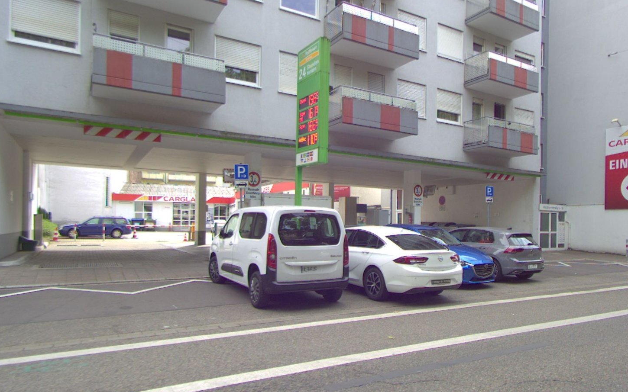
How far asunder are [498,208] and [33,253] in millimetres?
21648

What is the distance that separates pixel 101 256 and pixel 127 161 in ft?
27.2

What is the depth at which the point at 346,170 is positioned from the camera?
72.3 feet

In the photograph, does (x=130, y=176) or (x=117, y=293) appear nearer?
(x=117, y=293)

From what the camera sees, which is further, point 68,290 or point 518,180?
point 518,180

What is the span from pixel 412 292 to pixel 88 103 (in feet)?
33.3

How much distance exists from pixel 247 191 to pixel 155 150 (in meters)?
4.21

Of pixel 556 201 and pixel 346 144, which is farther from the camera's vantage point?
pixel 556 201

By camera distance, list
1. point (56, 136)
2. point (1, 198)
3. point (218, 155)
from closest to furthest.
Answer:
point (1, 198) < point (56, 136) < point (218, 155)

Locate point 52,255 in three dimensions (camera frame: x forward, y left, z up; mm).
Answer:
(13609, 8154, -1785)

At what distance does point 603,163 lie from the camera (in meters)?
21.6

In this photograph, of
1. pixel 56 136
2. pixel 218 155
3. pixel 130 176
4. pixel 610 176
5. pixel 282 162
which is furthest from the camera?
pixel 130 176

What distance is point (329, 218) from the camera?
8.12m

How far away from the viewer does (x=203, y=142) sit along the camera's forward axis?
49.0 feet

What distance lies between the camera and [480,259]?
10.3 meters

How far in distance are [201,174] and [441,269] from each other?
16.7m

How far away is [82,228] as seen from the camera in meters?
28.6

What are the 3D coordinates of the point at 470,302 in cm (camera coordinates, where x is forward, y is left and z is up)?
(798, -301, -197)

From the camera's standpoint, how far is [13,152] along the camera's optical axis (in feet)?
48.5

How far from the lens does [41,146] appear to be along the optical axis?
650 inches

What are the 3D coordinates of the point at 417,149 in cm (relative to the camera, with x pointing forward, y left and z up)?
(1823, -445, 189)

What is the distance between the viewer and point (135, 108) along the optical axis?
1300 cm

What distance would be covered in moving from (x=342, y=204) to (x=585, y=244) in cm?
1427
